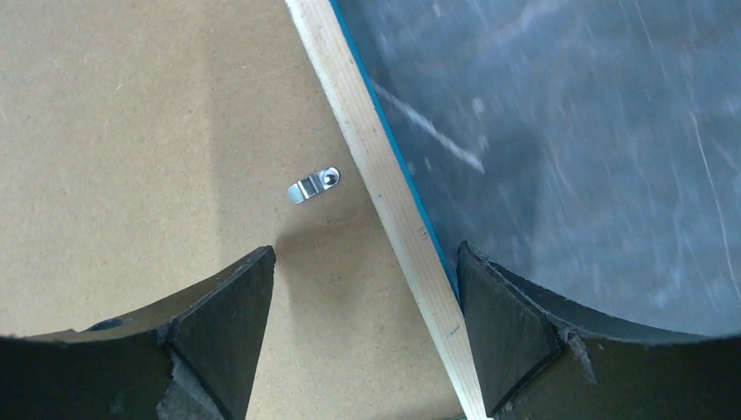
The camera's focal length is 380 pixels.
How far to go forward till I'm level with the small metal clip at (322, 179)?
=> 1.1 inches
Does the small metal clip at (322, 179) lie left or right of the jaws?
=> Left
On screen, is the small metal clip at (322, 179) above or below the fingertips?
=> Above
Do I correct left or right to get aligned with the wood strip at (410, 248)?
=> Right
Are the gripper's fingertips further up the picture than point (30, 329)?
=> Yes
